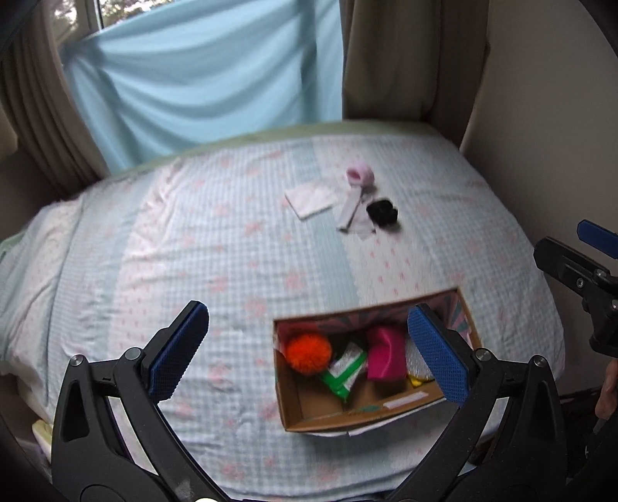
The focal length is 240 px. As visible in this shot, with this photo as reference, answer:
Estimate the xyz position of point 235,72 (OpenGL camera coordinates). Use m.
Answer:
(-0.302, 0.670, -0.769)

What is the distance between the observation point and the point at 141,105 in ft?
2.46

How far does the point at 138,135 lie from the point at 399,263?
1.22m

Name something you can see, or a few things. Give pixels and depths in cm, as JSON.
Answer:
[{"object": "bed", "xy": [193, 251], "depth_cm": 52.1}]

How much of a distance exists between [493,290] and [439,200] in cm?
28.3

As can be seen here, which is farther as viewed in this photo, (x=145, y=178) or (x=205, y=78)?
(x=205, y=78)

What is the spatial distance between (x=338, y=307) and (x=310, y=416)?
0.705 feet

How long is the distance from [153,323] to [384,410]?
0.48m

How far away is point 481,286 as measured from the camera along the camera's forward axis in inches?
16.81

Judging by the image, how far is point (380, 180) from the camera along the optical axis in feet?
2.06

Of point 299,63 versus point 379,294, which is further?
point 299,63

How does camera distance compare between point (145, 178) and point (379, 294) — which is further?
point (145, 178)

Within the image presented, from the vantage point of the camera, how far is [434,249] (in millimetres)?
495

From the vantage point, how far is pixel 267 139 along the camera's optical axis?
2.514 feet

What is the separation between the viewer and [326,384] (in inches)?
12.52

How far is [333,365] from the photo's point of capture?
33.6 centimetres

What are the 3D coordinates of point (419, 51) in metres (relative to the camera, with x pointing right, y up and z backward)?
(0.385, 0.644, -0.571)

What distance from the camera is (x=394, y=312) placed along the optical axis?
35.4 cm
